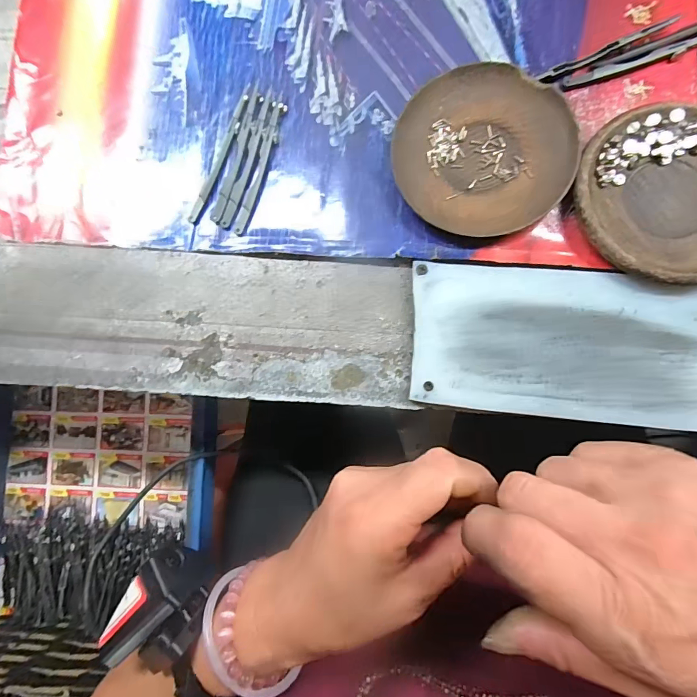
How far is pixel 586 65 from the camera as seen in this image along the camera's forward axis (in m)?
0.268

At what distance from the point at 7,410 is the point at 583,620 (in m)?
0.601

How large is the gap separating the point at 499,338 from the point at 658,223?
0.398 feet

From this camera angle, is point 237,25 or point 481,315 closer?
point 481,315

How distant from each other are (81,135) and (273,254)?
0.606ft

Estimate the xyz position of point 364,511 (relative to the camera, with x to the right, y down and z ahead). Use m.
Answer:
(0.007, 0.067, 0.166)

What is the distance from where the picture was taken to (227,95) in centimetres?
29.4

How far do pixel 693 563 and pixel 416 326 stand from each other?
0.571 feet

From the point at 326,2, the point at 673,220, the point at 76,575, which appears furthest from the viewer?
the point at 76,575

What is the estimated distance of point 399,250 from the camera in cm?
26.7

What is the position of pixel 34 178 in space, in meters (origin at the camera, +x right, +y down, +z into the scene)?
(-0.241, -0.130, 0.307)

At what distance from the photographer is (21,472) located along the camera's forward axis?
0.488 m

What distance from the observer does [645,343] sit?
249mm

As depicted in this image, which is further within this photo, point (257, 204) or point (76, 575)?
point (76, 575)

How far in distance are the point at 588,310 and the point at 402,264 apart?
4.74 inches

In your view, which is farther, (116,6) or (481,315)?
(116,6)

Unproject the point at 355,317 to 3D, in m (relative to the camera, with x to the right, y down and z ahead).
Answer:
(0.005, -0.021, 0.275)

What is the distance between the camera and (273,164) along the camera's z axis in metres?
0.288

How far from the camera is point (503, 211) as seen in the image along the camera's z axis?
0.862 ft

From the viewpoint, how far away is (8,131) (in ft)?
1.030

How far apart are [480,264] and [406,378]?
9.0cm

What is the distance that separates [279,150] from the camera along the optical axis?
0.946 ft

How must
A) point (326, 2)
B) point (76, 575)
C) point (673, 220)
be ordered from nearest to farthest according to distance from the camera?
point (673, 220)
point (326, 2)
point (76, 575)
